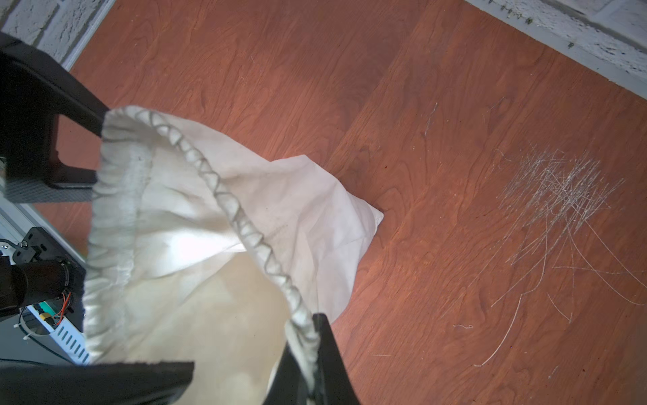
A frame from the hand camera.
Q: How far off is point column 559, row 39 from whoever took this picture?
A: Approximately 35.4 centimeters.
Q: How far does the camera sit from point column 281, row 363?
A: Approximately 6.8 centimeters.
Q: Which one is closer up, point column 543, row 341 or point column 255, row 33?
A: Point column 543, row 341.
